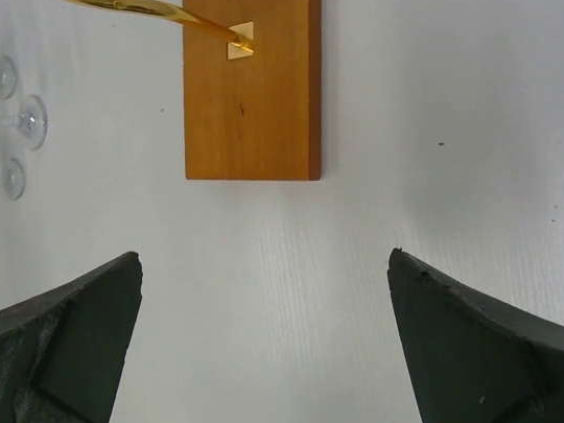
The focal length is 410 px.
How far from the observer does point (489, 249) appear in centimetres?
24.6

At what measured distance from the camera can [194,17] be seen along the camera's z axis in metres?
0.26

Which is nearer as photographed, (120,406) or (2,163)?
(120,406)

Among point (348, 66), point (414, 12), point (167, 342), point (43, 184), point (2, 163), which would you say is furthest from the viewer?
point (2, 163)

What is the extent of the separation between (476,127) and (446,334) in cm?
18.0

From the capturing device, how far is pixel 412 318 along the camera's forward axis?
12.6 centimetres

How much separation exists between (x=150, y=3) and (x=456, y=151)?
206 millimetres

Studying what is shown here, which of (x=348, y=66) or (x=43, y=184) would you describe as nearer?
(x=348, y=66)

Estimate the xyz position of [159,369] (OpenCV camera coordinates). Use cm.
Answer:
(-12.5, 16.1, 41.5)

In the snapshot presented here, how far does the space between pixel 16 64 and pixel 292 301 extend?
48.4cm

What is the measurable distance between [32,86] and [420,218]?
495 mm

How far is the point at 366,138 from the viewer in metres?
0.28

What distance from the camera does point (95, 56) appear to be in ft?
1.42

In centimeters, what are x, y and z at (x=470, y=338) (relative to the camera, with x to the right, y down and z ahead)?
(4.1, 2.8, 9.0)

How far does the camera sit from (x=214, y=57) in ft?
1.05

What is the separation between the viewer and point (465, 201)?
25.1 cm

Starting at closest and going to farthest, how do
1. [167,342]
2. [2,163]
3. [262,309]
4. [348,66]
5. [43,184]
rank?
[348,66] < [262,309] < [167,342] < [43,184] < [2,163]

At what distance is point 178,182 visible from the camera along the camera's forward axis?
0.38 meters

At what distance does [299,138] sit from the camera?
28.7 cm

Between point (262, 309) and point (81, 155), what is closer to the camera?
point (262, 309)

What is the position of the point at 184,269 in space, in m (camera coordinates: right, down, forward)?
(-0.092, 0.055, 0.384)

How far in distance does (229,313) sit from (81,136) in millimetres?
268

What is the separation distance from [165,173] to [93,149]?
117 millimetres
